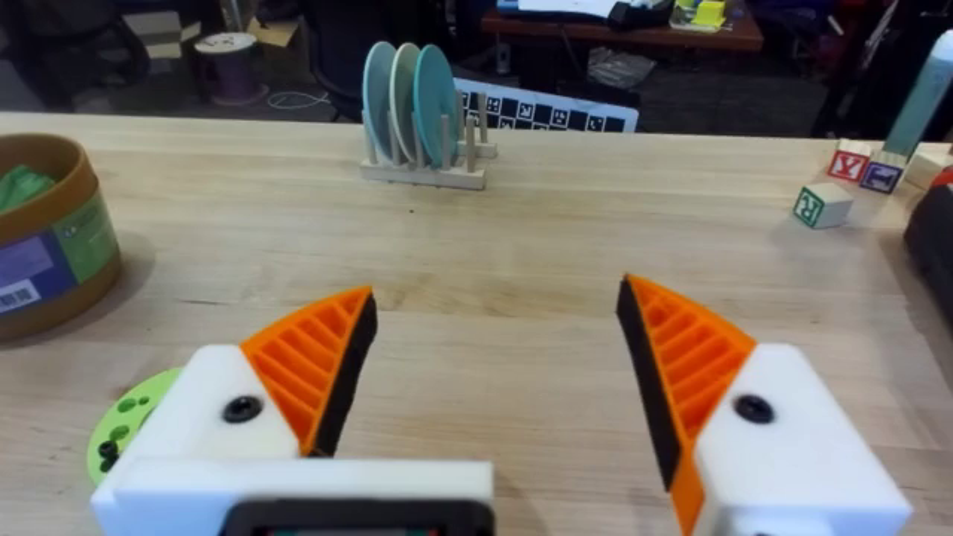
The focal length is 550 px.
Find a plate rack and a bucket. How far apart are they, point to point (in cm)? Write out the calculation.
Plate rack: at (425, 174), depth ≈ 54.3 cm
Bucket: at (54, 231), depth ≈ 35.9 cm
Offset in the image plane ≈ 23.5 cm
Depth offset = 54.3 - 35.9 = 18.4 cm
Distance = √(offset in the image plane² + depth offset²) = √(23.5² + 18.4²) = 29.8 cm
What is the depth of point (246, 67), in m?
2.84
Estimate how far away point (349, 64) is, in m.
1.62
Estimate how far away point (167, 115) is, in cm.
274.0
